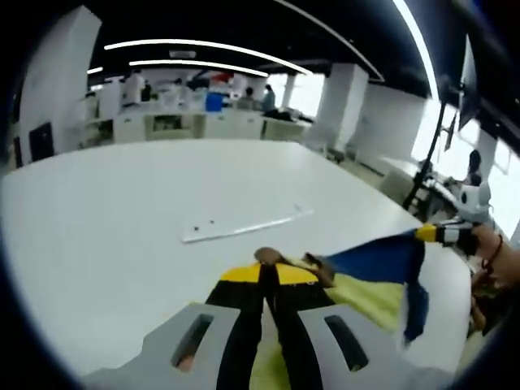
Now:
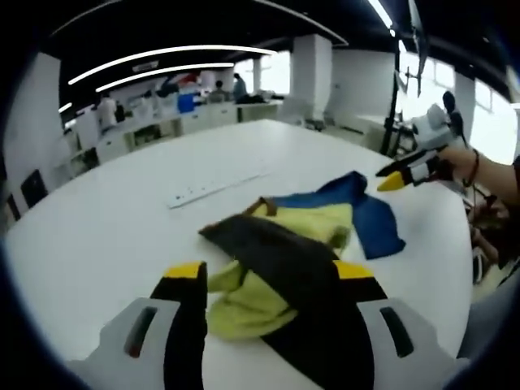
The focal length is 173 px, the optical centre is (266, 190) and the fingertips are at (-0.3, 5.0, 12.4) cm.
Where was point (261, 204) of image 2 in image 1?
[310, 263]
